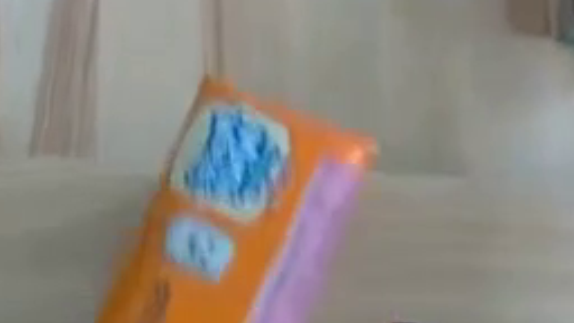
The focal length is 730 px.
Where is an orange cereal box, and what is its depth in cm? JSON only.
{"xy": [209, 303], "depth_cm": 14.7}
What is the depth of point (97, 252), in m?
0.268
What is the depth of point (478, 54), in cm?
34.8
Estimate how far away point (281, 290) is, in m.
0.149
